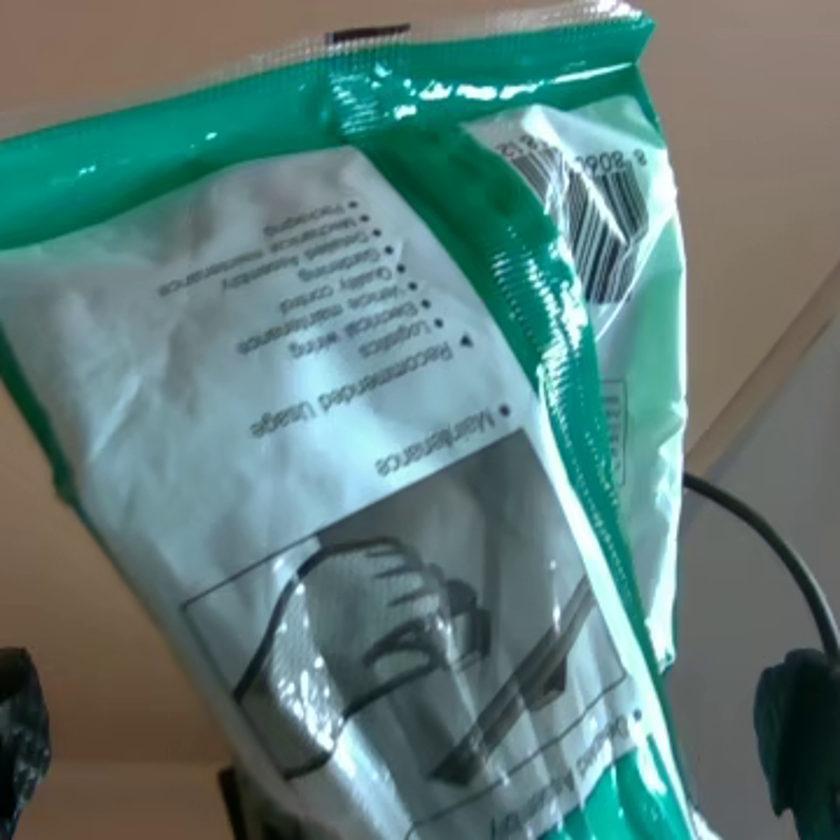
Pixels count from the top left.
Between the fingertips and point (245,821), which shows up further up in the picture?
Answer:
the fingertips
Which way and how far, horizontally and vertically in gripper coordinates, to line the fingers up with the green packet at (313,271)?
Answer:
left by 13 mm, then up by 44 mm
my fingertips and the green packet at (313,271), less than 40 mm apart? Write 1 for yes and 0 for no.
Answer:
0
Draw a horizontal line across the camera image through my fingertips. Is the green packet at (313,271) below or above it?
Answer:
above
